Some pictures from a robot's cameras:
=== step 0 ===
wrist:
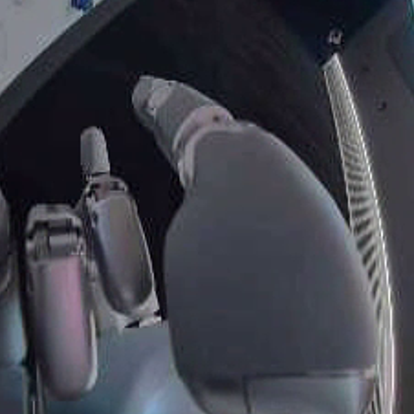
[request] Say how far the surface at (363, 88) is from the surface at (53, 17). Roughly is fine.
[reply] About 3.1 m.
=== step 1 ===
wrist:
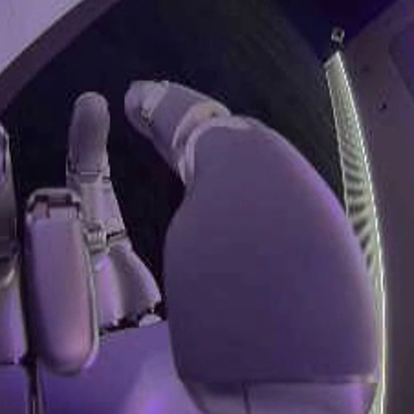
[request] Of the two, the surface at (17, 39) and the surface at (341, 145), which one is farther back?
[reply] The surface at (341, 145).
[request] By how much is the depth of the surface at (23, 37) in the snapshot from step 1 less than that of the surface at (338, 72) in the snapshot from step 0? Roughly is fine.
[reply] 2.6 m.
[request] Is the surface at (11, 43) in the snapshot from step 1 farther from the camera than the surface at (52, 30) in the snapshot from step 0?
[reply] No.
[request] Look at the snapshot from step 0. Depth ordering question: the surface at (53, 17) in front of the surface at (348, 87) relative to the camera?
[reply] Yes.
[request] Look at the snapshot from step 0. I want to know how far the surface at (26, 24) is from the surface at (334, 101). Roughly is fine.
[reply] About 3.2 m.
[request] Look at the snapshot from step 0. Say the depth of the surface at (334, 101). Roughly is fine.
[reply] About 2.7 m.
